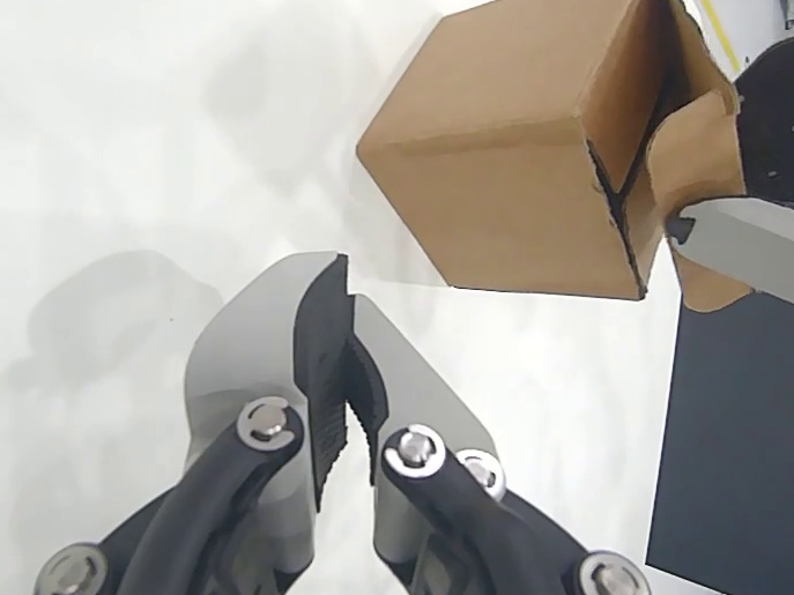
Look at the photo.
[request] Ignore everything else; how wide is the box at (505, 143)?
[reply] 10.5 centimetres
